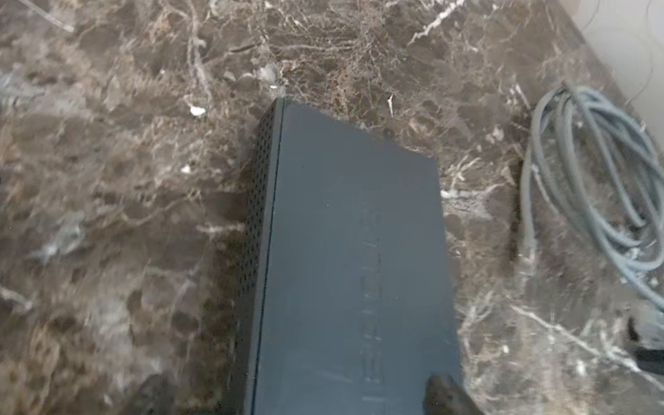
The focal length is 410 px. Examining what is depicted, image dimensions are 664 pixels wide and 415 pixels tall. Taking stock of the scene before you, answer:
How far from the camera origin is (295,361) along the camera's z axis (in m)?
0.155

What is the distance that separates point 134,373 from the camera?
147 mm

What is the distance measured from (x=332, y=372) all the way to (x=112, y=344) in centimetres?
8.0

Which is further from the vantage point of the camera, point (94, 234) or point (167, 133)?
point (167, 133)

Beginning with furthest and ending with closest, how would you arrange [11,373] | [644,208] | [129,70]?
[644,208]
[129,70]
[11,373]

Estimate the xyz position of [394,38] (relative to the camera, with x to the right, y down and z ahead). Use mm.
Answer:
(47, -121, 307)

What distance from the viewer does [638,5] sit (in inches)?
21.36

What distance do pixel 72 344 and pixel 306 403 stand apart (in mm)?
83

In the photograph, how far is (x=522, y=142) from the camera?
0.352 meters

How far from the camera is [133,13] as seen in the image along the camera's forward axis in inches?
7.57

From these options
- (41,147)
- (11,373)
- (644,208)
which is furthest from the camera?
(644,208)

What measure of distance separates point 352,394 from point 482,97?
0.865 feet

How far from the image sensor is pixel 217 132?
0.197 metres

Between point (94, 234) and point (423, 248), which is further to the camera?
point (423, 248)

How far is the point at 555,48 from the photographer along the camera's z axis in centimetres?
46.8

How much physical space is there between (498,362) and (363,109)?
15.6 centimetres

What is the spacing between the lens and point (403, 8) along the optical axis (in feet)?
1.084

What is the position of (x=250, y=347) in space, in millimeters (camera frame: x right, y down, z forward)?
(-29, 45, 148)

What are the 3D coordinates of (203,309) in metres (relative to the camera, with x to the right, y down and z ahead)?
(-0.053, 0.038, 0.167)

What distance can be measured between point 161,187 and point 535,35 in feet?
1.440

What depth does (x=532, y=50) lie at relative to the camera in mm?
431

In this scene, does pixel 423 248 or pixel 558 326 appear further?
pixel 558 326

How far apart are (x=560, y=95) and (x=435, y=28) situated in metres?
0.141
